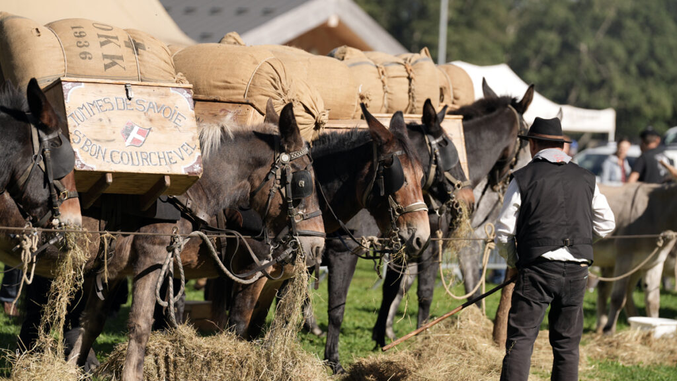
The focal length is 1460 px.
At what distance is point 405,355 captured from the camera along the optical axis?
39.7 feet

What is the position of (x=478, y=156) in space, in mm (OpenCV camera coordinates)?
(1426, -347, 14937)

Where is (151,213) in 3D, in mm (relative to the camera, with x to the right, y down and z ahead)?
(-1209, 147, 9445)

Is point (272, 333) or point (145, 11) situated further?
point (145, 11)

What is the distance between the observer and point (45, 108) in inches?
318

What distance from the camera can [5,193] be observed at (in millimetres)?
8359

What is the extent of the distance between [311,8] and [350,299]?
28.1ft

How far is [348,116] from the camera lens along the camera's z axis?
13789 millimetres

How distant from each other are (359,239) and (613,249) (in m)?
6.49

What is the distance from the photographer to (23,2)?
1677cm

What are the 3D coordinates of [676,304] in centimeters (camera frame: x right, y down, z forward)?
(539, 182, 2337)

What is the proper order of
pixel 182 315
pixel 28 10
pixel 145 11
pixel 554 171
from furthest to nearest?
pixel 145 11, pixel 28 10, pixel 182 315, pixel 554 171

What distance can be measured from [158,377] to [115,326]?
6.97 meters

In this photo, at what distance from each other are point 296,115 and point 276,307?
216 cm

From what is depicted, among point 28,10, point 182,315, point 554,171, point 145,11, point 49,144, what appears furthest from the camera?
point 145,11

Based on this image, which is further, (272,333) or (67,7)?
(67,7)

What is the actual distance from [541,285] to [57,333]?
10.3ft

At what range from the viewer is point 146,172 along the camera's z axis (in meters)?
8.55

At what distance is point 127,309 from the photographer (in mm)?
19156

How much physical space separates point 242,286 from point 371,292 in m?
11.7

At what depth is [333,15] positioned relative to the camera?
29187mm

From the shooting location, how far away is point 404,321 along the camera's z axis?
18.7m

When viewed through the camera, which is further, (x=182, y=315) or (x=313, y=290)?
(x=182, y=315)
